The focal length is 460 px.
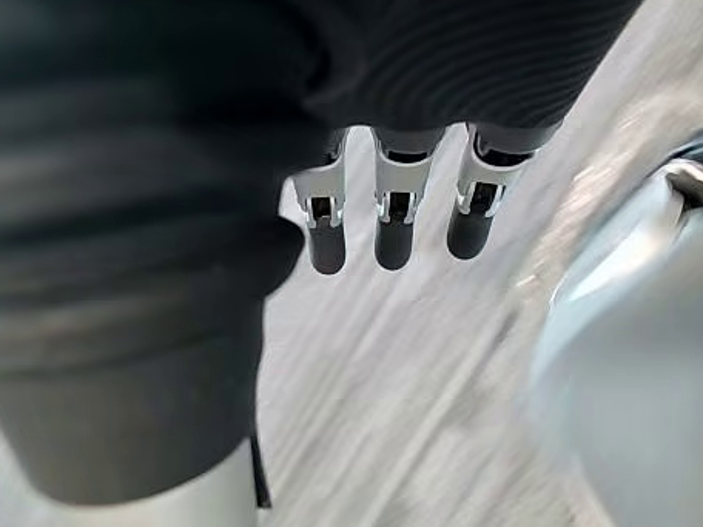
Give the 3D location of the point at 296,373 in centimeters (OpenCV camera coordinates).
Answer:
(-7.6, 15.2, 63.1)

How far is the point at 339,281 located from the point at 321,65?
565mm

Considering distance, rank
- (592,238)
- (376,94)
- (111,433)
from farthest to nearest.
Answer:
(592,238) > (376,94) > (111,433)

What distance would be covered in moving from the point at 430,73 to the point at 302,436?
0.616 metres

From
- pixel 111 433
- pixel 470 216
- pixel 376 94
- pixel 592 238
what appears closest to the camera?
pixel 111 433

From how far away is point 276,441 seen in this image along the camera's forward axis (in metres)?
0.634

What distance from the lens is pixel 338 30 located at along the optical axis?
56 millimetres

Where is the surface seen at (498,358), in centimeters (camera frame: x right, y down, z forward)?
(17.2, 11.1, 53.7)

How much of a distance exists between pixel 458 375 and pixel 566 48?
0.520 m

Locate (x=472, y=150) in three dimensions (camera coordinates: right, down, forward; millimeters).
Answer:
(33, -31, 128)

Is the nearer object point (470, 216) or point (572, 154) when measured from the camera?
point (470, 216)

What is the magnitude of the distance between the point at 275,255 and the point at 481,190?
4.00 inches

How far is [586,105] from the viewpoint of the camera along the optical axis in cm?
53.5

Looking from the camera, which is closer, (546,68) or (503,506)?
(546,68)

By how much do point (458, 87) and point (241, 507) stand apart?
0.229 feet

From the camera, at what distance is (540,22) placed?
62 mm

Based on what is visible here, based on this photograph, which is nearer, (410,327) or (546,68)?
(546,68)

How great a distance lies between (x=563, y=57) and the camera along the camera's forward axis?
0.071 metres

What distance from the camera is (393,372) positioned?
58.2 centimetres

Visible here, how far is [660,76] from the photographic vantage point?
51.3 centimetres

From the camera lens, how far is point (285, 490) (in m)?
0.622

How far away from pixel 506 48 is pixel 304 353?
591 millimetres

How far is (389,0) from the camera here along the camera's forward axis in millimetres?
54
